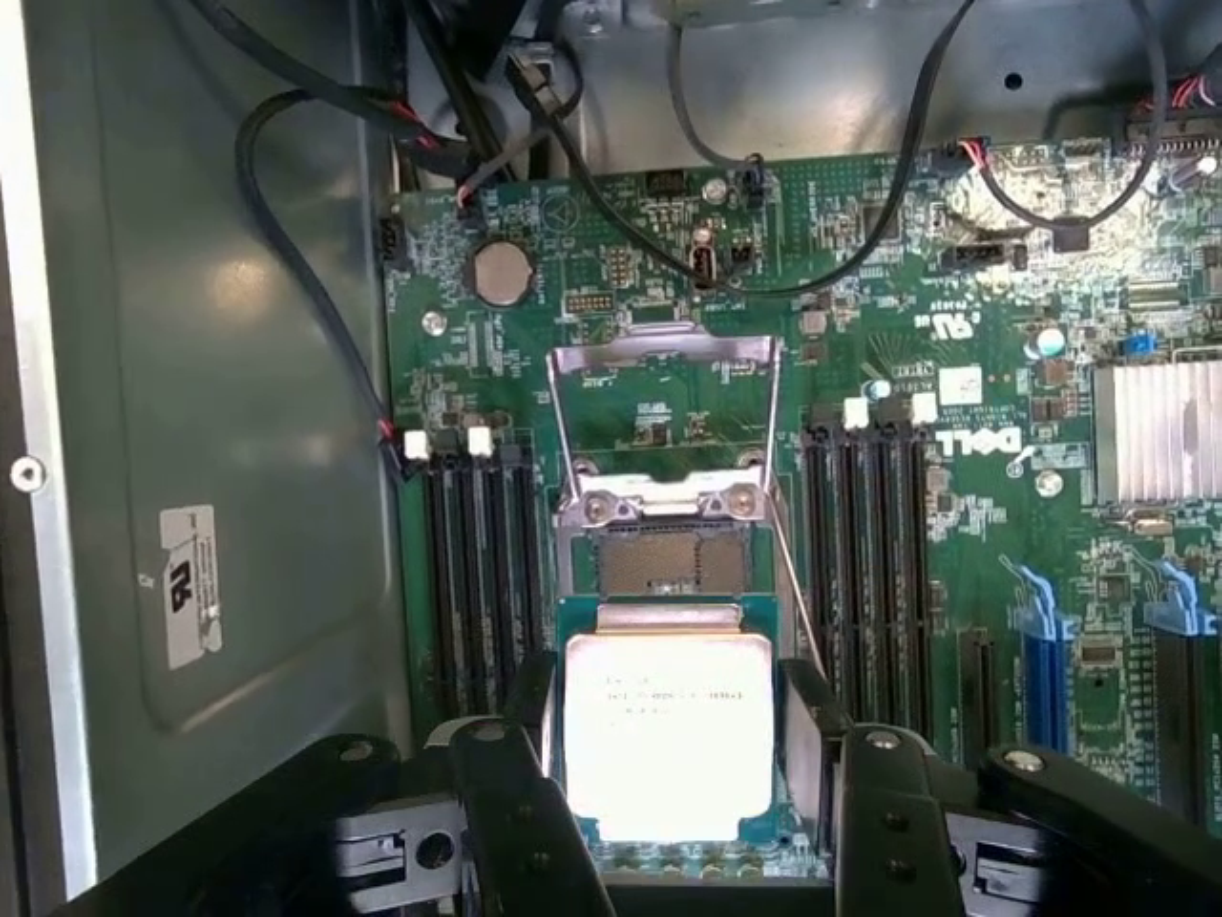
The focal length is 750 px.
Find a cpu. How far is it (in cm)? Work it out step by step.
Pixel: (669, 726)
Opposite edges: (668, 602), (668, 843)
Size in pixels = 843 - 602 = 241 px
True size ≈ 4.4 cm
Distance = focal length × true size / size in pixels = 750 × 4.4 / 241 = 13.7 cm
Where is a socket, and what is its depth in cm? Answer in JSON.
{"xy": [661, 560], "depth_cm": 24.4}
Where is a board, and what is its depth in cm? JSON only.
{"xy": [900, 287], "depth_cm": 24.0}
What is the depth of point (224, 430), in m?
0.161
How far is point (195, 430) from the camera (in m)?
0.151
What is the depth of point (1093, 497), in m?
0.238
